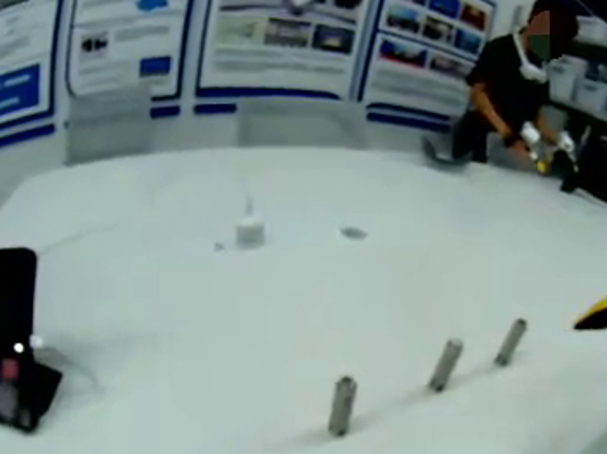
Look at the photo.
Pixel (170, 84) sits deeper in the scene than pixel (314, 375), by 155.5 cm.
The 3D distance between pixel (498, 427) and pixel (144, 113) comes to 188.7 cm.
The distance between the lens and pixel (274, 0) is 182.0 cm.
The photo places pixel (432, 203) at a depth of 77.6 cm.
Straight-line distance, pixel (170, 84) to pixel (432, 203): 168.1 cm.
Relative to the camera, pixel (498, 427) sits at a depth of 25.3 cm.
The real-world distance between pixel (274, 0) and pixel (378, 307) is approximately 200.9 cm.
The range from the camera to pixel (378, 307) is 40.7 cm.
